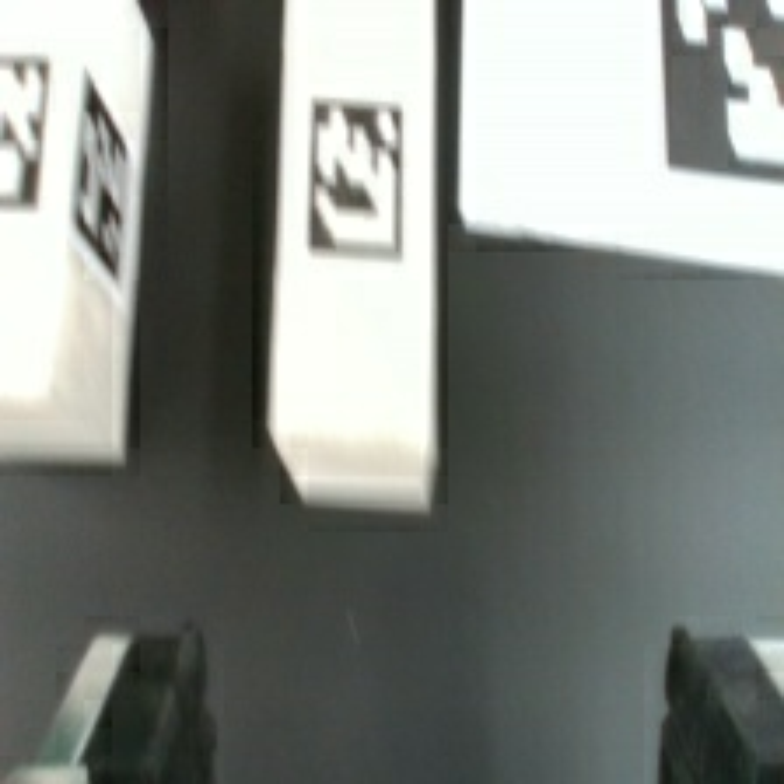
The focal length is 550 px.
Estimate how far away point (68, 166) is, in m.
0.116
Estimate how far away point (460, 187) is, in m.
0.146
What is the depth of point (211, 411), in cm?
13.7
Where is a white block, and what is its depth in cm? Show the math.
Location: (351, 397)
Edge pixels: (278, 255), (435, 255)
Span in the image = 435 - 278 = 157 px
Physical span ≈ 3.2 cm
Depth = focal length × physical span / span in the image = 550 × 3.2 / 157 = 11.2 cm
